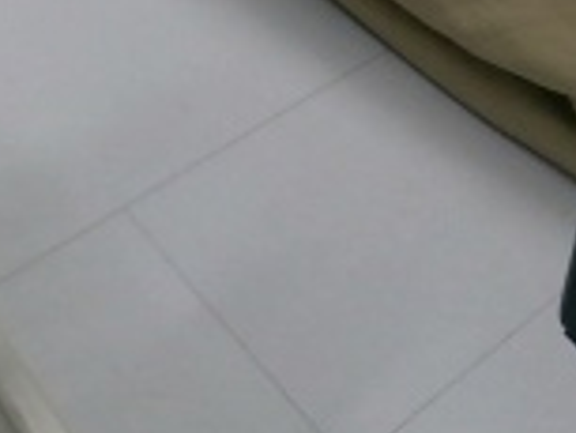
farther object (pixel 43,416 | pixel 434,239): pixel 434,239
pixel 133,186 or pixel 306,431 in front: pixel 306,431
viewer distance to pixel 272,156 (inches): 9
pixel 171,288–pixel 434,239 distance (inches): 3
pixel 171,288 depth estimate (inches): 8
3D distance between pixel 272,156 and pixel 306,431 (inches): 3
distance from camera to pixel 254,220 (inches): 9
